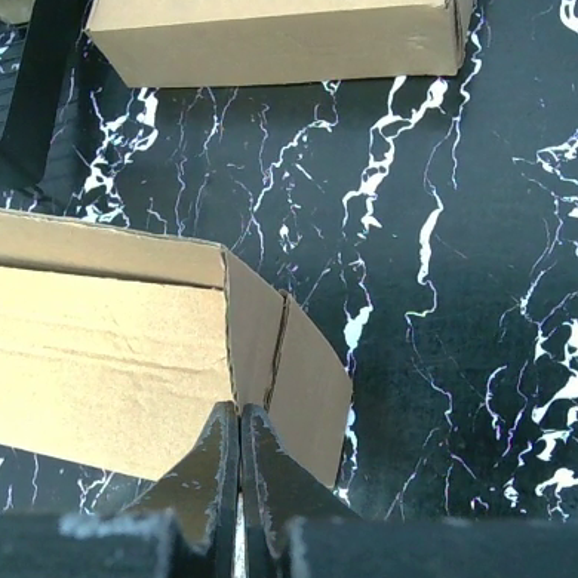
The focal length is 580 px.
Sharing only one half of the picture, right or left, which half would mostly show the box at (166, 33)?
a) right
b) left
b) left
If the box at (166, 33) were knocked straight sideways toward the farther of the photo's left and right edges, which edge would it head for, left or right?
a) right
b) left
a) right
